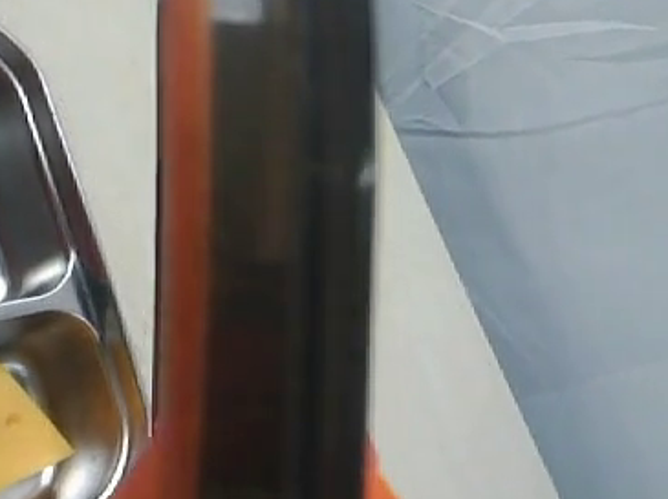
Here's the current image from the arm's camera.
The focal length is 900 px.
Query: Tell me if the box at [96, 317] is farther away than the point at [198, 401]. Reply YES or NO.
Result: YES
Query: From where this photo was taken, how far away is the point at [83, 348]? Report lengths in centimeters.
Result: 37.2
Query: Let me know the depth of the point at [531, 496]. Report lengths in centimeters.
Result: 60.9
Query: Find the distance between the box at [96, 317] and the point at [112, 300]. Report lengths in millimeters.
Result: 11
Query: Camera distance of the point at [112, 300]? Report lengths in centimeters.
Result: 36.9
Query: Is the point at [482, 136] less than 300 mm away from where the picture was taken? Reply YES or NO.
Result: NO
